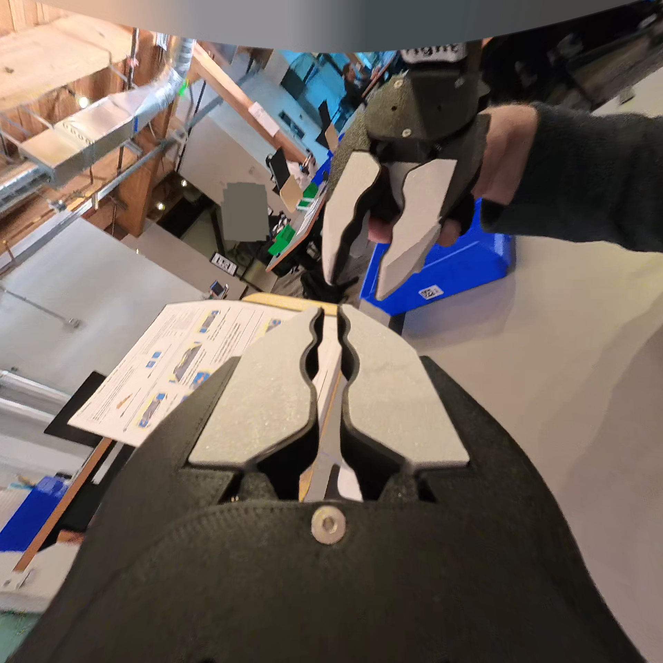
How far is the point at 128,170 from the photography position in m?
4.148

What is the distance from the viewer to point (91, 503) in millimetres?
1147

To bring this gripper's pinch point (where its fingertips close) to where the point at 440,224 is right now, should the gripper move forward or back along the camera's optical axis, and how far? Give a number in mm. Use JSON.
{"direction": "forward", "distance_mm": 21}

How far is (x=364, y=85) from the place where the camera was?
4.285m

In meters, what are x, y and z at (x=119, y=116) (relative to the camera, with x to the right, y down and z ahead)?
(-2.249, -2.282, 2.958)

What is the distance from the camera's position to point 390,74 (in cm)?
447.1

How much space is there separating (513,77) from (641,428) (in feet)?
8.554

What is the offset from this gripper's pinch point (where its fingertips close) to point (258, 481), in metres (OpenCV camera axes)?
(-0.015, 0.042, -0.084)

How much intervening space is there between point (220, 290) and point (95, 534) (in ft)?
15.809

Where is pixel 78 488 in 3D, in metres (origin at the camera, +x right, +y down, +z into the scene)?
(-1.001, 0.622, 1.100)

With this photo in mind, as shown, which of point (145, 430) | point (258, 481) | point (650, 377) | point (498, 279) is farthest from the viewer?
point (498, 279)

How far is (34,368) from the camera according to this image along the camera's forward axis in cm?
322.6

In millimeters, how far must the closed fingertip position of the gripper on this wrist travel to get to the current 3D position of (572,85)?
2686

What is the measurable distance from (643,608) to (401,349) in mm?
329

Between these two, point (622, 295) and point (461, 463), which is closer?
point (461, 463)

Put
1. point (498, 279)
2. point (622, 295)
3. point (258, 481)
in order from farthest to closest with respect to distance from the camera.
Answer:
1. point (498, 279)
2. point (622, 295)
3. point (258, 481)

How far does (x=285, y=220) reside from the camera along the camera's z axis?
10.163 feet

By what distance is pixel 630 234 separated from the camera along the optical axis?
0.249m

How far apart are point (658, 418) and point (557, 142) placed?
10.70 inches

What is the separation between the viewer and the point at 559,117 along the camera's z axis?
0.732 ft

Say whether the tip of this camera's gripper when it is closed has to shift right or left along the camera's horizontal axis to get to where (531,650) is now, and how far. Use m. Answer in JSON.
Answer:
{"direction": "right", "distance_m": 0.026}

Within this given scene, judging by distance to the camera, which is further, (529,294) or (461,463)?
(529,294)

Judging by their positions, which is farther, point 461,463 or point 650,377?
point 650,377

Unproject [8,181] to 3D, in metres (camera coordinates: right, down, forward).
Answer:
(-2.679, -1.249, 2.309)

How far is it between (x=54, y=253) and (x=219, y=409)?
514.7 centimetres

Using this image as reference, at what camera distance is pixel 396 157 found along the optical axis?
0.196 meters

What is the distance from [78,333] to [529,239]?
185.63 inches
